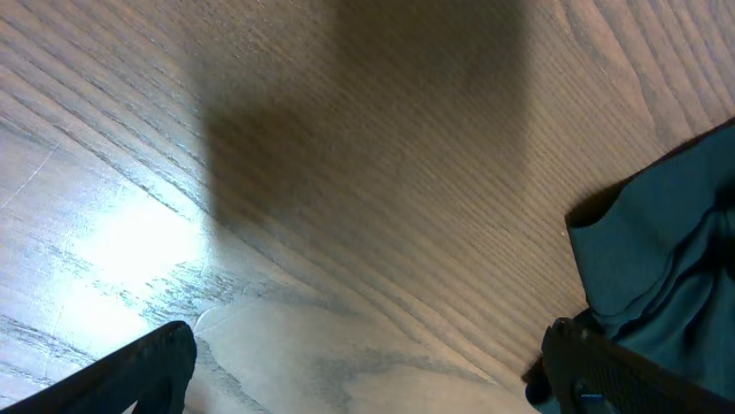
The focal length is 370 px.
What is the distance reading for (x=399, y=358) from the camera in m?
0.204

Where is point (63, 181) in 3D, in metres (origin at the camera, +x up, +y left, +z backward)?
(0.010, 0.117, -0.141)

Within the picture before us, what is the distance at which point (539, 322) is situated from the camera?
0.229 meters

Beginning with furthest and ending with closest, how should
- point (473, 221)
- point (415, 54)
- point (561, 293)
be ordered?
point (561, 293)
point (473, 221)
point (415, 54)

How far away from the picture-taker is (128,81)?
140 millimetres

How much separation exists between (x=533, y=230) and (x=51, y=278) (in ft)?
0.754

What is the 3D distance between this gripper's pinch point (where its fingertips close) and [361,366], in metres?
0.114

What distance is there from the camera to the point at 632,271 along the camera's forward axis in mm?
232

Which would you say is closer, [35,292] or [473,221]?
[35,292]

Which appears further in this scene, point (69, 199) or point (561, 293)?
point (561, 293)

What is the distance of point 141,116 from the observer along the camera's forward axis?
144 millimetres

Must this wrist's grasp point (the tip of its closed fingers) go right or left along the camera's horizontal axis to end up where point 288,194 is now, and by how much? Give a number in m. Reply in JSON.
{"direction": "left", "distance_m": 0.035}

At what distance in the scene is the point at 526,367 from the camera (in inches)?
9.22

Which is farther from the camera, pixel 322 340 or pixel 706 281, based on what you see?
pixel 706 281

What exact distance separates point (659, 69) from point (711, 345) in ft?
0.665

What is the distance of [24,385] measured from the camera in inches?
5.99

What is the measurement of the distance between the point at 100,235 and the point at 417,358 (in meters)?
0.164

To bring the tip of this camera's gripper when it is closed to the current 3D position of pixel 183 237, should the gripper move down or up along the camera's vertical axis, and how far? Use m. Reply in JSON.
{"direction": "up", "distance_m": 0.021}

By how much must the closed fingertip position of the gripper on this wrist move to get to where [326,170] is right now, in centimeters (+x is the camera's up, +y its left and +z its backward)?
(5.1, 1.9, -7.4)

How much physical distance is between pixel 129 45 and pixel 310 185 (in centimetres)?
8.7

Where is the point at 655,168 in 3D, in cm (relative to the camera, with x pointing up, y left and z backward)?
(2.4, -17.5, -22.7)

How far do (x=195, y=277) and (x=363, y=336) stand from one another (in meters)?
0.087

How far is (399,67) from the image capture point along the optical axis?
0.555ft

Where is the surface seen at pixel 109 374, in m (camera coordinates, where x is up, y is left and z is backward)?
(-0.030, 0.047, -0.066)

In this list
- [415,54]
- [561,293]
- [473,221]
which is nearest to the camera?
[415,54]

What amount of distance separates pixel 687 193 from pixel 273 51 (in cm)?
26.3

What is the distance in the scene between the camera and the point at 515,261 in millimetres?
213
